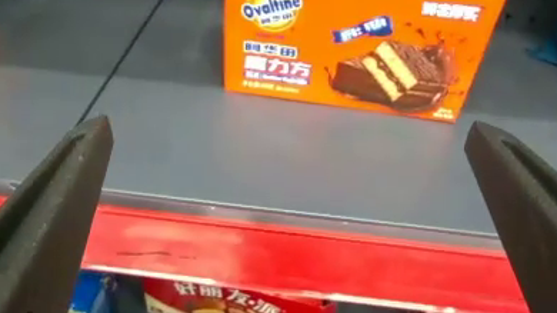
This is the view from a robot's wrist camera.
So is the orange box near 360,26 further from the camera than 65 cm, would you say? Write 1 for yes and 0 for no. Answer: 0
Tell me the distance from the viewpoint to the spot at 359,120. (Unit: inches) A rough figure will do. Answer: 12 in
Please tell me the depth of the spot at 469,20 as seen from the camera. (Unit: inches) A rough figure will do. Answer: 10 in
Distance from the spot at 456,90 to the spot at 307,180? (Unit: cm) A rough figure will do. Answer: 12 cm
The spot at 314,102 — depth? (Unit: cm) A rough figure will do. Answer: 31 cm
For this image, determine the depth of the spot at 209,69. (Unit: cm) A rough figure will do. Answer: 34 cm
